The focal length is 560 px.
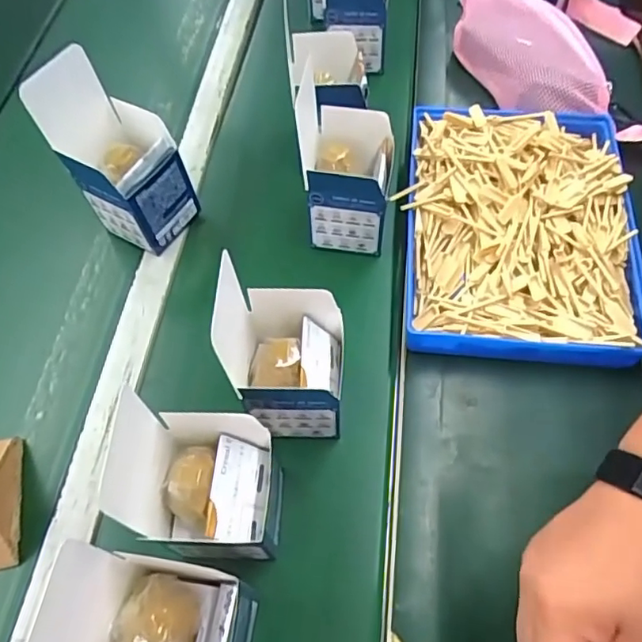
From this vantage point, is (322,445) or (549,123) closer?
(322,445)

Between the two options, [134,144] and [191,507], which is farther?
[134,144]

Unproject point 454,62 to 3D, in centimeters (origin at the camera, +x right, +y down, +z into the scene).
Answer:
(18.5, -35.5, 77.5)

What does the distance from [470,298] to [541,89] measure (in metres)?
0.302

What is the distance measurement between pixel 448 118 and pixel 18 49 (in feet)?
3.623

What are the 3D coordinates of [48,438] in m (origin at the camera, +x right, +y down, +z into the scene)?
(-0.261, 0.113, 0.537)

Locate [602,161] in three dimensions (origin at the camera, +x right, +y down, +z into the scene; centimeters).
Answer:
(30.5, -17.3, 60.2)

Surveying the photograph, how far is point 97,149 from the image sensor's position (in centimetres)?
58.6

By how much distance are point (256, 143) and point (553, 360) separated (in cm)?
44.5

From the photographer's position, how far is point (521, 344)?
51.6 centimetres

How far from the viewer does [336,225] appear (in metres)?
0.591

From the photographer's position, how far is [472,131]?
0.646 metres

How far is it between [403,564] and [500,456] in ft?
0.427

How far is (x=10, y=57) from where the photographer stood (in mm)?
1234

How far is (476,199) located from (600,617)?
422 mm

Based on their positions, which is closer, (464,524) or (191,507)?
(191,507)

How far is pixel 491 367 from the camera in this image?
548 mm

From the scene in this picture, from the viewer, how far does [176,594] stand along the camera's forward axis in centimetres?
38.0

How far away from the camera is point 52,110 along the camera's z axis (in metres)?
0.539

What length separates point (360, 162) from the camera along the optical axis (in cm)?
62.0

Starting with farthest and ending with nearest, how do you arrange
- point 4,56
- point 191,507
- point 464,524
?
1. point 4,56
2. point 464,524
3. point 191,507

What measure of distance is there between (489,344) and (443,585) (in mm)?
216

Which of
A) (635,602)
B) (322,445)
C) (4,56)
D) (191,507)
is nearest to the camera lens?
(635,602)
